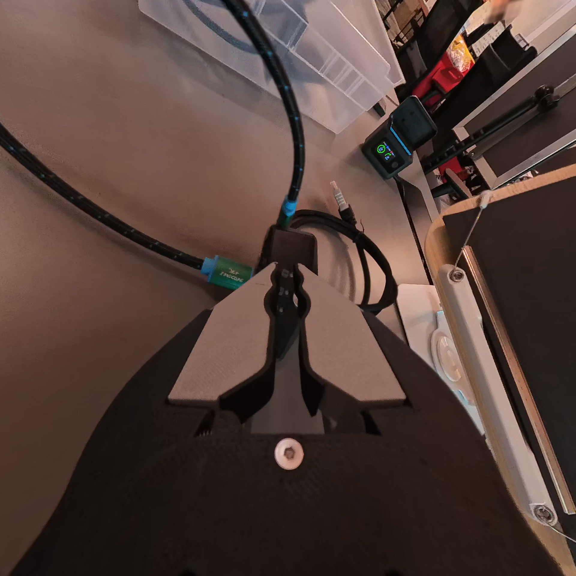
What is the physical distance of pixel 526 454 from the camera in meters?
0.19

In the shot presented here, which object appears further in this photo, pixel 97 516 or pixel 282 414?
pixel 282 414

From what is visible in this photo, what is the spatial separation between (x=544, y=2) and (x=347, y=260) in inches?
299.45

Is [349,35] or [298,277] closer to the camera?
[298,277]

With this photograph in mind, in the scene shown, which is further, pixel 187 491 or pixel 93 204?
pixel 93 204

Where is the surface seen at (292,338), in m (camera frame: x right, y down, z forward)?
(0.003, 0.037, 0.175)

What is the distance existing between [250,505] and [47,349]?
0.438 ft

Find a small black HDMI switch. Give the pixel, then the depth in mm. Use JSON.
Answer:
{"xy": [293, 246], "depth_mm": 170}

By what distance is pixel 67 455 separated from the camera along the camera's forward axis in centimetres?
11.1

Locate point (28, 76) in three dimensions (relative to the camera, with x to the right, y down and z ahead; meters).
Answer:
(-0.160, -0.131, 0.149)

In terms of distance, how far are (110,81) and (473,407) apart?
0.55 metres

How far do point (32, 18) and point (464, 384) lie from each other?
56.5 centimetres

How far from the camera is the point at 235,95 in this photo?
262mm

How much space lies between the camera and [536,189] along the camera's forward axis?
0.22 metres

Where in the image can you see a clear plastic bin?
(336, 71)

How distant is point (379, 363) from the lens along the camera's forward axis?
0.244 feet

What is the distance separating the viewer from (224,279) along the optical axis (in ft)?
0.53

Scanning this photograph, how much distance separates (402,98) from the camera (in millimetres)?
2009

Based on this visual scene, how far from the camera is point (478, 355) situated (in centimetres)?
20.8
